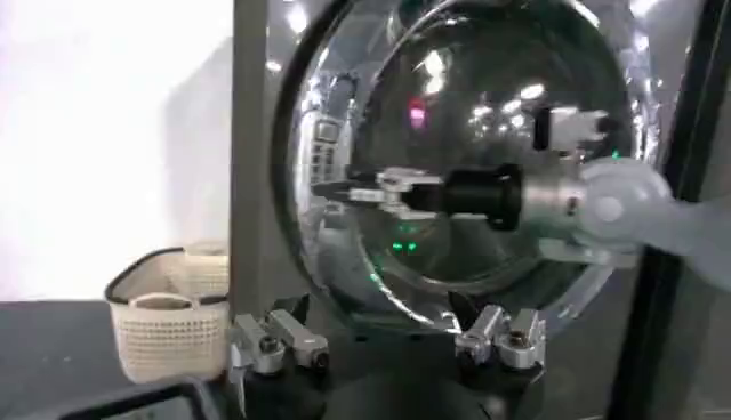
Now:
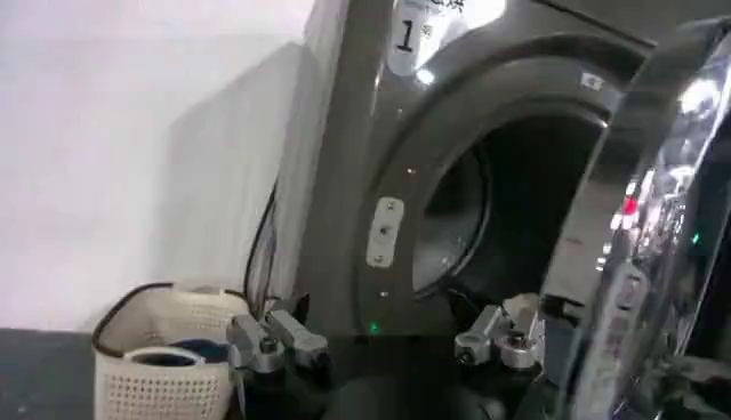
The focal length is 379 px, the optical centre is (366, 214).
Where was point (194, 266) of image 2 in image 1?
[205, 233]
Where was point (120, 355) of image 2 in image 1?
[126, 302]
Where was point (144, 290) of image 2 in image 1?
[159, 254]
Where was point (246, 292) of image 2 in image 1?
hidden
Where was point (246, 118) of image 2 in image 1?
[229, 88]
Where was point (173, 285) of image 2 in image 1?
[184, 250]
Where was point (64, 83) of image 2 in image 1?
[62, 81]
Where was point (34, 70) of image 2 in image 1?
[35, 72]
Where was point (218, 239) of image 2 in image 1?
[223, 206]
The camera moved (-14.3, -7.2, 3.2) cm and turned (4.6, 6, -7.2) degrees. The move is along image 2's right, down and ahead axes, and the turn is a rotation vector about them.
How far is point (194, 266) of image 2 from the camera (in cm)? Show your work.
In image 1: (205, 233)
Lens distortion: small
Corrected for the turn = (205, 233) rotated by (-4.6, -6, 7.2) degrees = (152, 241)
Parallax in x = 152 - 194 = -42 px
Pixels from centre = 152 - 366 = -214 px
Depth = (focal length · move right - pixels from centre · move ahead) / parallax = (379 · (-14.3) - (-214) · 3.2) / (-42) = (-5419.7 - (-684.8)) / (-42) = -4734.9 / (-42) = 112.7 cm
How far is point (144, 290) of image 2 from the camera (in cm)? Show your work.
In image 1: (159, 254)
Lens distortion: small
Corrected for the turn = (159, 254) rotated by (-4.6, -6, 7.2) degrees = (96, 258)
Parallax in x = 96 - 144 = -48 px
Pixels from centre = 96 - 366 = -270 px
Depth = (focal length · move right - pixels from centre · move ahead) / parallax = (379 · (-14.3) - (-270) · 3.2) / (-48) = (-5419.7 - (-864)) / (-48) = -4555.7 / (-48) = 94.9 cm
